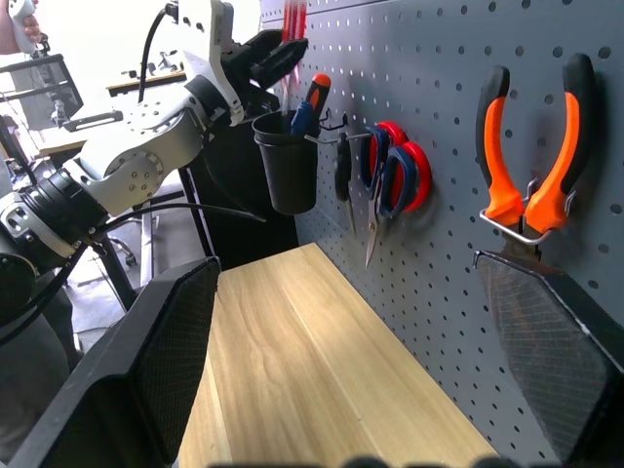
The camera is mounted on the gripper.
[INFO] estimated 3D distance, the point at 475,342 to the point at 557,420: 10.8 inches
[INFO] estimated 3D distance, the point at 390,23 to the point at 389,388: 14.1 inches
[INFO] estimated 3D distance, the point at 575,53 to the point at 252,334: 17.9 inches
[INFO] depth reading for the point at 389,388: 16.5 inches
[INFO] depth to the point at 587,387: 2.5 inches
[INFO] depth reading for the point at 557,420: 2.8 inches
